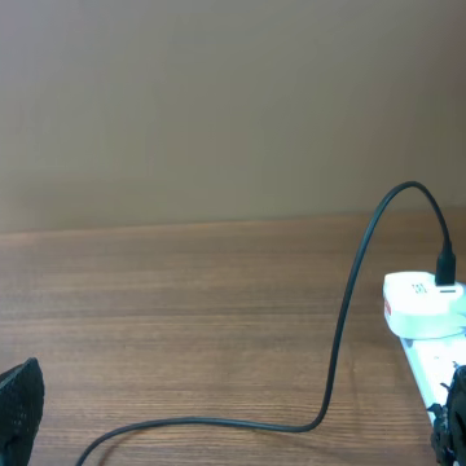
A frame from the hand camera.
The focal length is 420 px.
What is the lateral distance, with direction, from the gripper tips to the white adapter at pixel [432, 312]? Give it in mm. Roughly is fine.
The left/right gap between the gripper fingers and the white adapter at pixel [432, 312] measures 143 mm right.
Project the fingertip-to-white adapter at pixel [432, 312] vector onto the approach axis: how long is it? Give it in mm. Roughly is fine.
The forward distance from the fingertips along the gripper's axis to the white adapter at pixel [432, 312] is 198 mm.
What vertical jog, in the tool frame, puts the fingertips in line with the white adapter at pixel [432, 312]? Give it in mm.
The up/down offset of the white adapter at pixel [432, 312] from the tool axis, in the end effector's frame, is 120 mm down.
